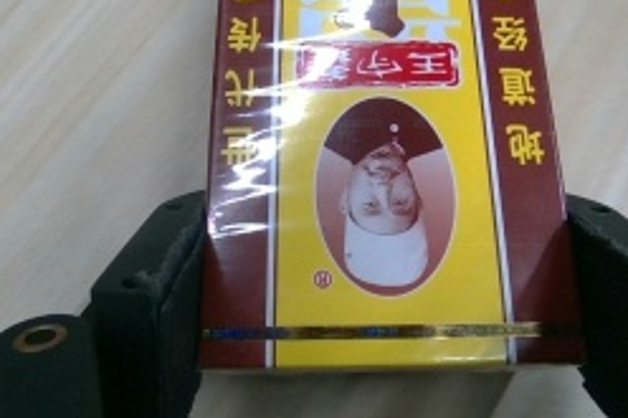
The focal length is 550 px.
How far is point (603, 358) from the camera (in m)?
0.08
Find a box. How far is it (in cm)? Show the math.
Pixel: (388, 252)
Endpoints: (211, 130), (553, 130)
Apparent size = 553 - 211 = 342 px
True size ≈ 5.4 cm
Distance from the camera = focal length * true size / apparent size = 550 * 5.4 / 342 = 8.7 cm
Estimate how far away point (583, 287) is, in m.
0.08
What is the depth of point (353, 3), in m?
0.10
